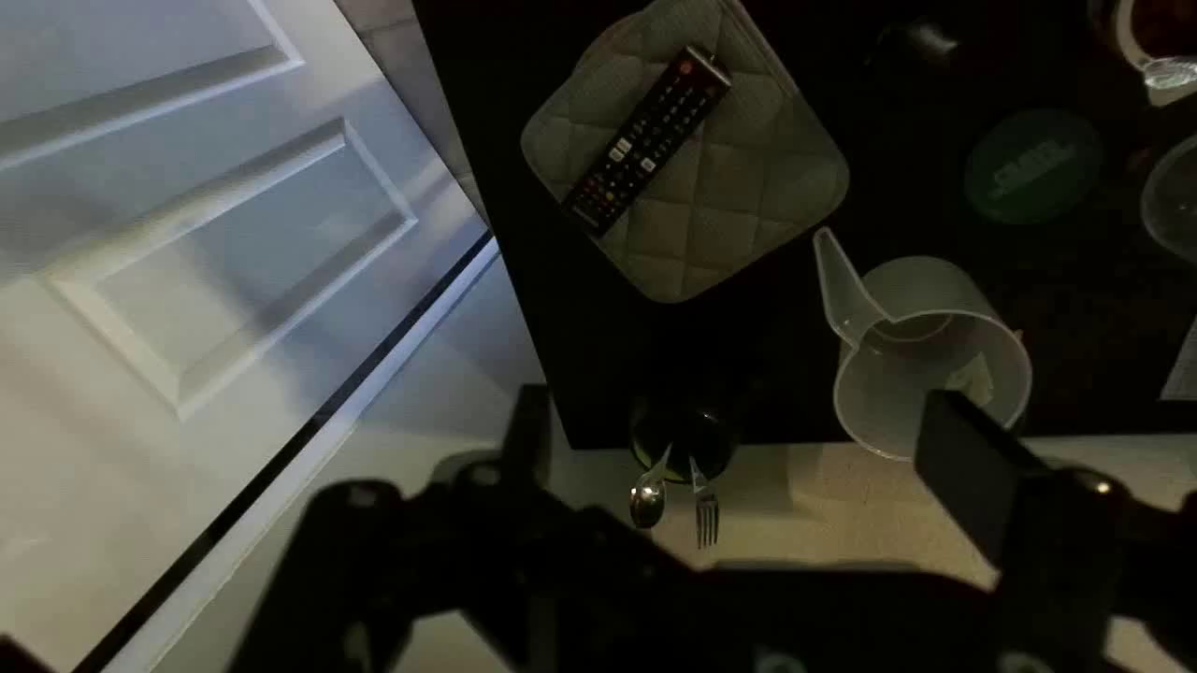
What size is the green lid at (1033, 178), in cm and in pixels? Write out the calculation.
Real span ≈ 8.5 cm
Endpoints: (1033, 109), (1033, 224)
Span in pixels = 224 − 109 = 115 px
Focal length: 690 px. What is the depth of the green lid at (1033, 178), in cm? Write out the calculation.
Distance = focal length × real span / span in pixels = 690 × 8.5 / 115 = 51.0 cm
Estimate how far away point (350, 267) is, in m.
1.128
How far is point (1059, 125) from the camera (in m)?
0.476
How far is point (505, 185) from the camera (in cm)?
60.5
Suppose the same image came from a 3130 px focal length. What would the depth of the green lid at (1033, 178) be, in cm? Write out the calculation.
Distance = focal length × real span / span in pixels = 3130 × 8.5 / 115 = 231.3 cm
